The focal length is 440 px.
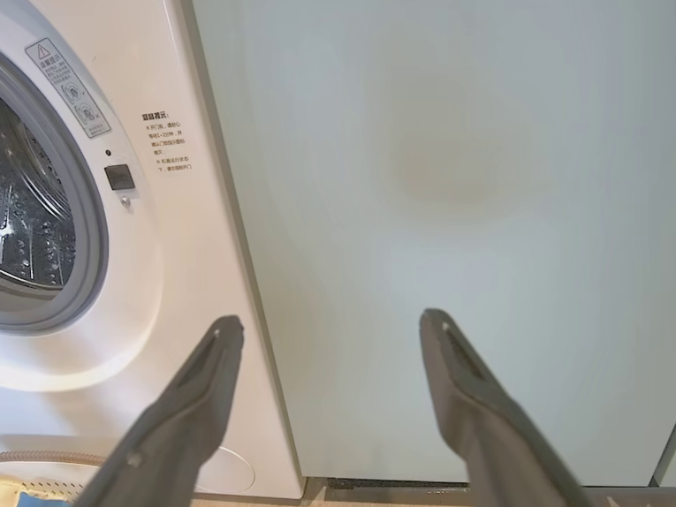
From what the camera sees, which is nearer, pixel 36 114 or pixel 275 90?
pixel 275 90

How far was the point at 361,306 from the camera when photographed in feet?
1.33

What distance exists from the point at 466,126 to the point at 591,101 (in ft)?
0.28

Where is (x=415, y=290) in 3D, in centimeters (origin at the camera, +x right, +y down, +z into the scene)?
(7.1, 3.4, 39.1)

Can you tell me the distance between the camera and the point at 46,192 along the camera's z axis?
463mm

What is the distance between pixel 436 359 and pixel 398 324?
323 mm

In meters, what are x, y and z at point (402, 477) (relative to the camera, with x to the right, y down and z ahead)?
(0.081, 0.280, 0.524)

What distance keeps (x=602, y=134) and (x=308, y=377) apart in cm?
34.4

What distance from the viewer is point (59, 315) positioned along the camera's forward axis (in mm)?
484

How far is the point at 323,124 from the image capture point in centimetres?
33.0

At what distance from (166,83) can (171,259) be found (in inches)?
6.19

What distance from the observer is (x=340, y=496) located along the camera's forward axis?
0.60 meters

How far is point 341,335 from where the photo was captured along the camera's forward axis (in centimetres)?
42.6

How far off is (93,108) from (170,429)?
369mm

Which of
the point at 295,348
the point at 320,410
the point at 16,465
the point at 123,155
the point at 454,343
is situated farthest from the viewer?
the point at 16,465

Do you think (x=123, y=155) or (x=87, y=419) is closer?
(x=123, y=155)

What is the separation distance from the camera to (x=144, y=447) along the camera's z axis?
0.07 m

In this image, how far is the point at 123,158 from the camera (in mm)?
379

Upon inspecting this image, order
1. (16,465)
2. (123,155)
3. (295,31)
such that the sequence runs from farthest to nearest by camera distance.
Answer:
(16,465), (123,155), (295,31)

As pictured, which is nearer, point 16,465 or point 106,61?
point 106,61

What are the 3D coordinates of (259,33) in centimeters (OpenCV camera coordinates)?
(-5.5, -15.4, 30.5)

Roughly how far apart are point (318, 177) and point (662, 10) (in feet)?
0.83

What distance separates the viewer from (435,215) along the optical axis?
13.99 inches
